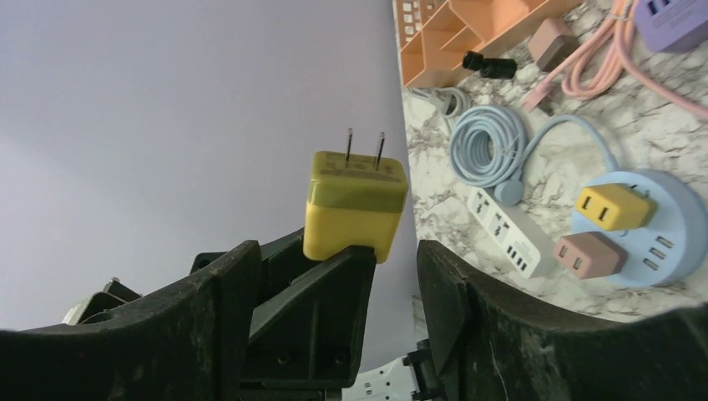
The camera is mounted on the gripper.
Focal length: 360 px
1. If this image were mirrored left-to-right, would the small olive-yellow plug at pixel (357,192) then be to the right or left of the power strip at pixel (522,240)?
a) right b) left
a
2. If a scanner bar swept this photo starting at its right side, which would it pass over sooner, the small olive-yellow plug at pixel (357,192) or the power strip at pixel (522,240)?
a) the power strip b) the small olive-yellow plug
a
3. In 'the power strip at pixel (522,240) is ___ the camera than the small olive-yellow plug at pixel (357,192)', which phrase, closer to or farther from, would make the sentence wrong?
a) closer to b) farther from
a
